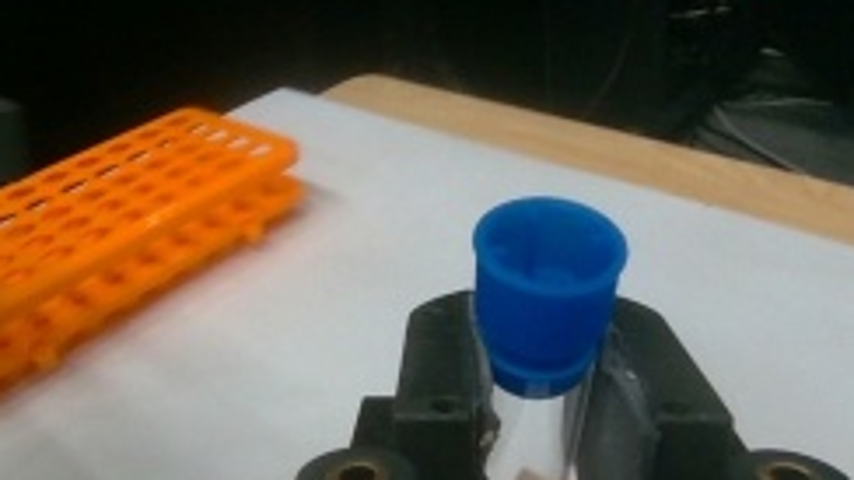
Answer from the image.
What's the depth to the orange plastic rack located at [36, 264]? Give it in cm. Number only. 38.5
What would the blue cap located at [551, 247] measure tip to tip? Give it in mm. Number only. 20
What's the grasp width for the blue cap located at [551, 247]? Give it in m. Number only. 0.013
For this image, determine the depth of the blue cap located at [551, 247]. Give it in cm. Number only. 7.2
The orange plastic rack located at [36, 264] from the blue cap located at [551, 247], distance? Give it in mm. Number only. 383
